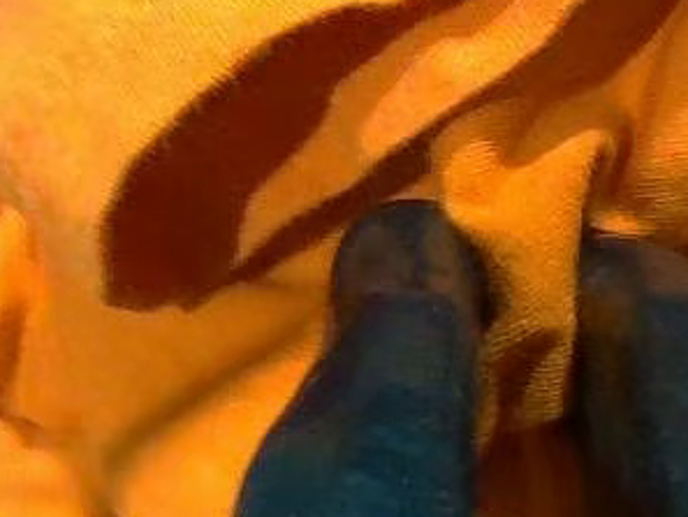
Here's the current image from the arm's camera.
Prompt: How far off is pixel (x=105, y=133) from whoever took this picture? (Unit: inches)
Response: Looks like 3.3 inches.

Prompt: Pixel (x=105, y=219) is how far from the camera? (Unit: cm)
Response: Approximately 8.6 centimetres.

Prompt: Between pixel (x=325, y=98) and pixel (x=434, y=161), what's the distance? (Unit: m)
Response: Estimated: 0.012 metres.

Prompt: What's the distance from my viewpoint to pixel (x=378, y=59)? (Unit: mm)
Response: About 89 millimetres from the camera.

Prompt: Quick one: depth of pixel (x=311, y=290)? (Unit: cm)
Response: It's roughly 10.1 centimetres from the lens.

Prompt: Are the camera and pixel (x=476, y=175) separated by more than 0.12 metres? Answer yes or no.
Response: no

